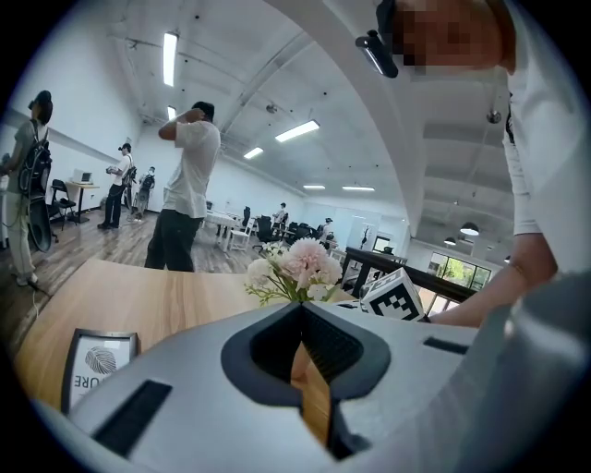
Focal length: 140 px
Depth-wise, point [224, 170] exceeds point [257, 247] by 0.6 meters.
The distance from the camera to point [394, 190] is 4.5 meters.
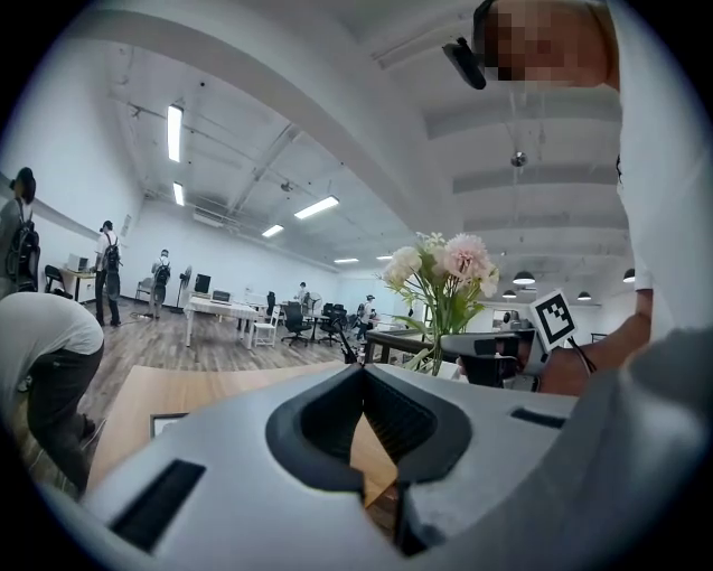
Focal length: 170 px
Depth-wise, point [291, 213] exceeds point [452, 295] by 4.2 meters.
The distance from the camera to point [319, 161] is 2.5 meters.
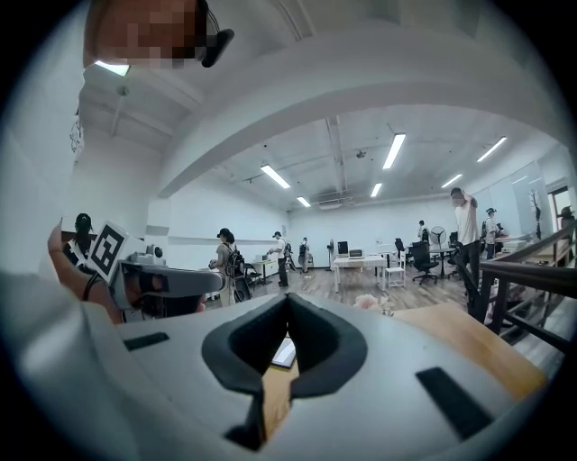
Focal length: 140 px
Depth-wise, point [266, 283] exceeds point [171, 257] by 2.0 meters.
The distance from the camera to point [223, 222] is 3.1 meters.
